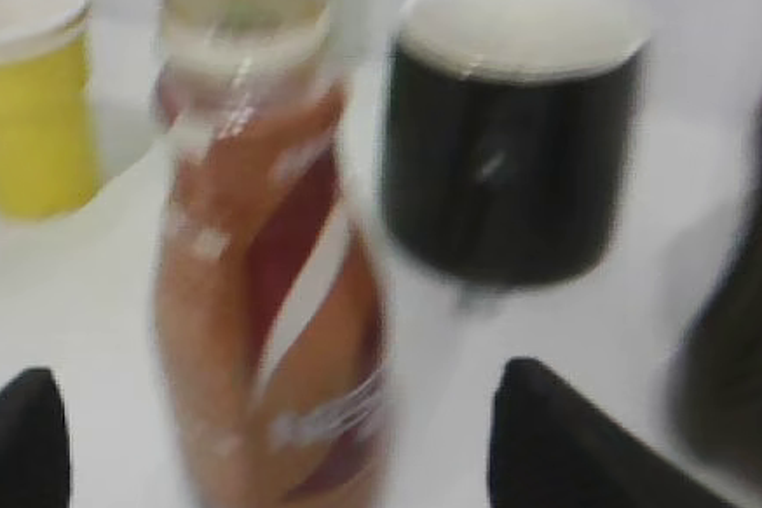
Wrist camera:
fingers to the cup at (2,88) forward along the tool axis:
238 mm
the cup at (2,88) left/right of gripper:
left
